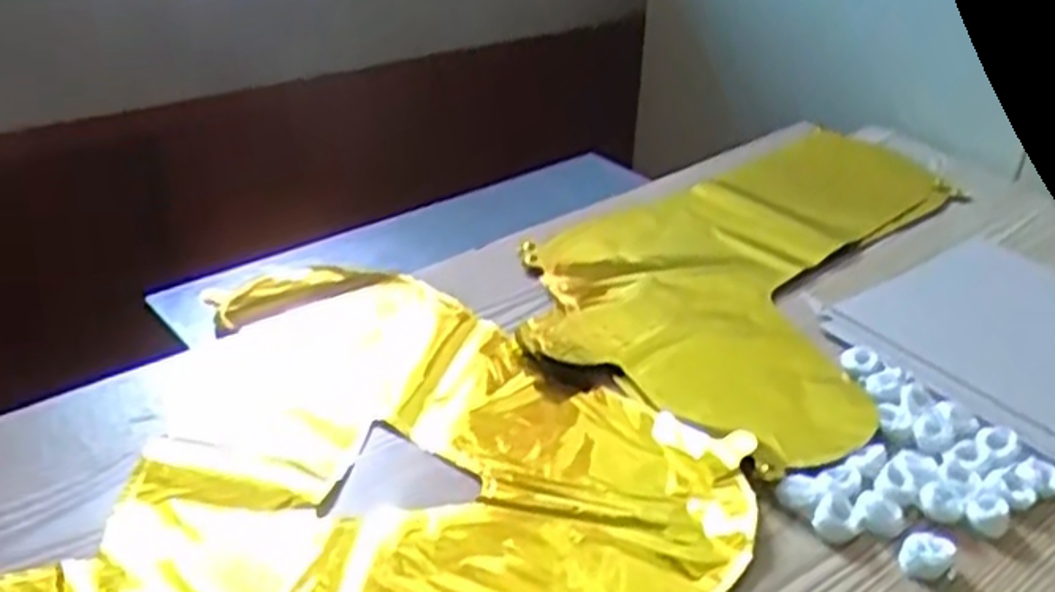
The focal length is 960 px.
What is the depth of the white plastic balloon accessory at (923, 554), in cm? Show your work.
Opposite edges: (897, 556), (955, 556)
Actual span ≈ 2.6 cm
Span in pixels = 955 - 897 = 58 px
Depth = focal length × actual span / span in pixels = 960 × 2.6 / 58 = 43.0 cm
